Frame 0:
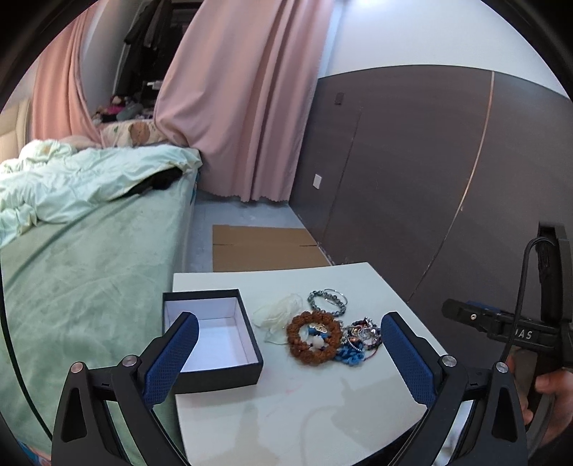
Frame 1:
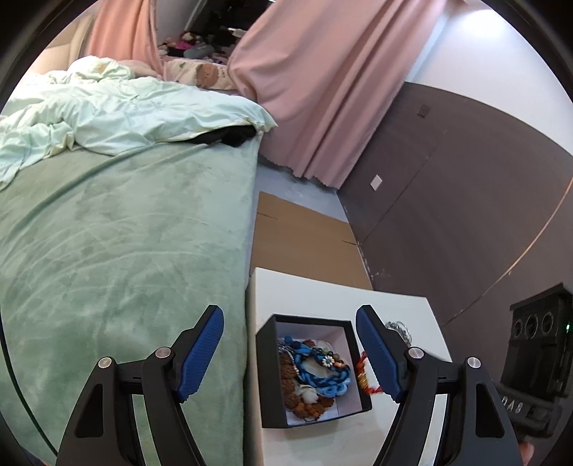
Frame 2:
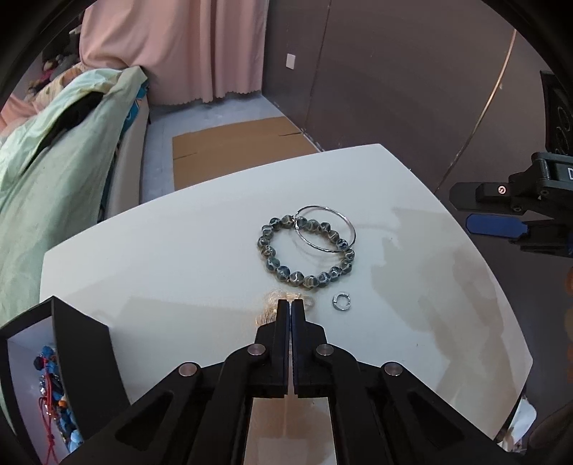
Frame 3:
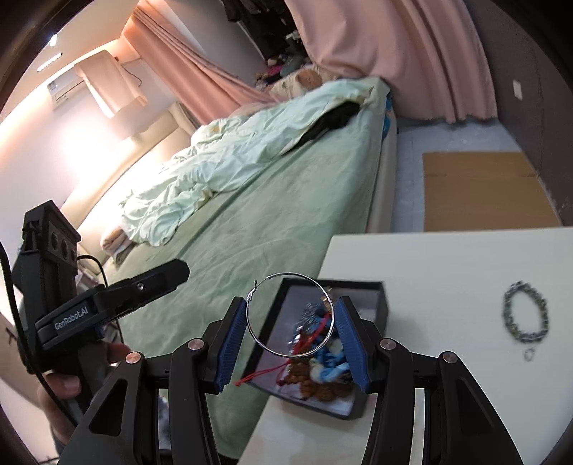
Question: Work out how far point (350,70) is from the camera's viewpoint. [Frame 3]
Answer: 3.3ft

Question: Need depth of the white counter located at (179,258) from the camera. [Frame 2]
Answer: 0.5ft

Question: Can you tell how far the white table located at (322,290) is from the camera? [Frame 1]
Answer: 1.2ft

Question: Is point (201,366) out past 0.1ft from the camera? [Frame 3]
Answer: yes

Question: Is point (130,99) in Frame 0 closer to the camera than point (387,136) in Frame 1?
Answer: no

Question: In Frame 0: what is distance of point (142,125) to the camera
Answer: 3.9ft

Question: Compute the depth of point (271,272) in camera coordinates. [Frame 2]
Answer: 0.5ft

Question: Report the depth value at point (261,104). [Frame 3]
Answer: 4.7ft

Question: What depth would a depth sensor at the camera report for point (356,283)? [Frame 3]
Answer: 0.6ft

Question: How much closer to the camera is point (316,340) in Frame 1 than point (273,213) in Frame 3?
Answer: 0.6ft

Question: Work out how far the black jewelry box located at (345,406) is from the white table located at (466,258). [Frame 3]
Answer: 0.7ft

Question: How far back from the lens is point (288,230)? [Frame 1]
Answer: 3.9ft

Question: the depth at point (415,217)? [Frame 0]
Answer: 2.4ft

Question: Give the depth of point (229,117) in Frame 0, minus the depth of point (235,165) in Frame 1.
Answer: 2.5ft

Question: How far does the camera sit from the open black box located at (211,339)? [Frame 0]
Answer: 0.9ft

